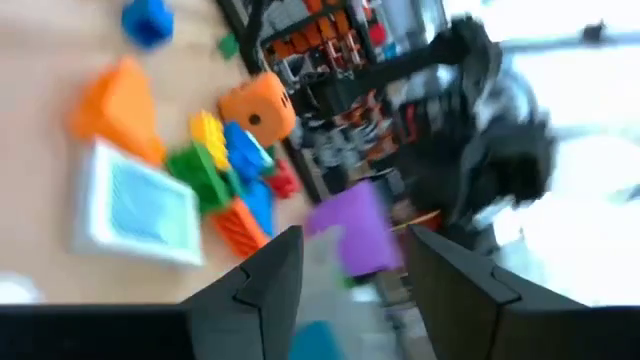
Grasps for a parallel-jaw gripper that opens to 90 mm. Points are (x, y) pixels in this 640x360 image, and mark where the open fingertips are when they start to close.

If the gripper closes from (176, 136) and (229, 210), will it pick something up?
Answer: No

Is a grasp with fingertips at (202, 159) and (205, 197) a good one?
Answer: No

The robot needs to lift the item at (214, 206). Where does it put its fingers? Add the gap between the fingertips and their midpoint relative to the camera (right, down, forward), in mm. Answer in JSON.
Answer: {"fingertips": [[179, 136], [220, 222]], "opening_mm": 85, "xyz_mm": [-109, -2, 289]}

